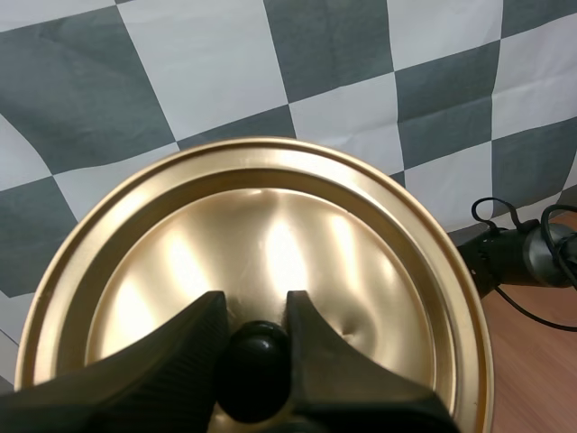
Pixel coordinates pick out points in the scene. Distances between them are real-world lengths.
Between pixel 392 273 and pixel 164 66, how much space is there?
15.26 inches

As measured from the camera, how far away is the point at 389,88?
498 mm

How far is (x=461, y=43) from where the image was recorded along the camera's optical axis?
0.48 meters

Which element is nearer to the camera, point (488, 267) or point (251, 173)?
point (251, 173)

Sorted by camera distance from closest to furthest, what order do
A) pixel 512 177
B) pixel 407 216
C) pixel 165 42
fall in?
pixel 407 216 → pixel 165 42 → pixel 512 177

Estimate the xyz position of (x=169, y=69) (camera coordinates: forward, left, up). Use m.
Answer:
(0.415, 0.150, 0.175)

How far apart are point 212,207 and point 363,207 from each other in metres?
0.06

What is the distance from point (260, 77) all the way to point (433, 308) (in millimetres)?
391

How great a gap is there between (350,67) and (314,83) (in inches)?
2.12

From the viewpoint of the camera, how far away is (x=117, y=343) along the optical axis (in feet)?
0.45

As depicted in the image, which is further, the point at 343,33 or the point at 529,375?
the point at 529,375

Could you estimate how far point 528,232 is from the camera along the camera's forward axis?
0.34 metres

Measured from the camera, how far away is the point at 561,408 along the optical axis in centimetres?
45.9

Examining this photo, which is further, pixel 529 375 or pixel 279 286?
pixel 529 375

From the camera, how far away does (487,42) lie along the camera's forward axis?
490 mm

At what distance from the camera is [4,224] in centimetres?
42.8

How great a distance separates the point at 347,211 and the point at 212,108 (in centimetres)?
35.3

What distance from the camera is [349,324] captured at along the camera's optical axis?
141 mm

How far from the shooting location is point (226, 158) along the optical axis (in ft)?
0.48

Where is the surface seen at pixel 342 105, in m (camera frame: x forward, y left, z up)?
(0.497, -0.067, 0.156)

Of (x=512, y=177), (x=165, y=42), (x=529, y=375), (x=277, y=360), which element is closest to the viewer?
(x=277, y=360)

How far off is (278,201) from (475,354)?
9.6cm

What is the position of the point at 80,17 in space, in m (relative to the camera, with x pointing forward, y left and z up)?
(0.370, 0.228, 0.211)
